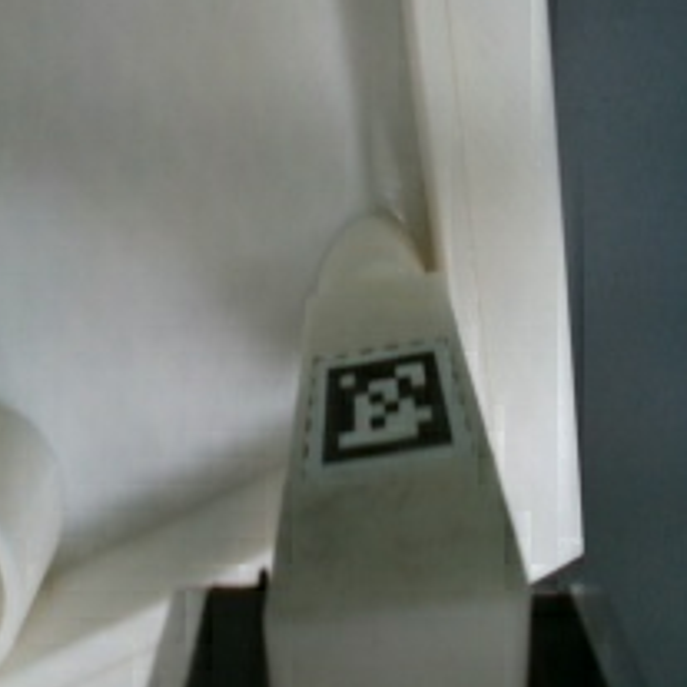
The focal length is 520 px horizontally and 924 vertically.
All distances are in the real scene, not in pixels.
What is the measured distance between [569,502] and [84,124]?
0.461 ft

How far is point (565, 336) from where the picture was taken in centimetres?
12.8

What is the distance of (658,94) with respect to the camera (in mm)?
145

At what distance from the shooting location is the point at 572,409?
133mm

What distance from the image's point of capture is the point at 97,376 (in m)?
0.157

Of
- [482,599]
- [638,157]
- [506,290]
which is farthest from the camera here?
[638,157]

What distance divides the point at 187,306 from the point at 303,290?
0.034 metres

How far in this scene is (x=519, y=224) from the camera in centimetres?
12.1

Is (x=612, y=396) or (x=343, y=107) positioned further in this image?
(x=612, y=396)

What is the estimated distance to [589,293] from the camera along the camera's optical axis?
0.157 meters

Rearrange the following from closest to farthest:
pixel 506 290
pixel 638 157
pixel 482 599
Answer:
pixel 482 599 → pixel 506 290 → pixel 638 157

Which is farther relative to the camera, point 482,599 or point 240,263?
point 240,263

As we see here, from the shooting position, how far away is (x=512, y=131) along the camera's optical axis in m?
0.117

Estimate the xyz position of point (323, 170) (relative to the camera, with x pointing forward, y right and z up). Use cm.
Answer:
(14.5, -0.5, 2.7)

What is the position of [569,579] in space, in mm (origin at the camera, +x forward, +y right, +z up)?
(178, 77, -45)

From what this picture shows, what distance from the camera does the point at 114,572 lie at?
0.530 ft

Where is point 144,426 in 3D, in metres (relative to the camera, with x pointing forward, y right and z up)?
(0.160, -0.060, -0.014)

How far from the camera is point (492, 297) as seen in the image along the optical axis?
125mm

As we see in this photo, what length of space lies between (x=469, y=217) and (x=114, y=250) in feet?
0.320

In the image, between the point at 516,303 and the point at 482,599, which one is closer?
the point at 482,599

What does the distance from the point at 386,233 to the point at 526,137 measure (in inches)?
1.54

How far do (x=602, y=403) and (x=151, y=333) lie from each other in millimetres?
139

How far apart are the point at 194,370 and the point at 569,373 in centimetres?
10.4
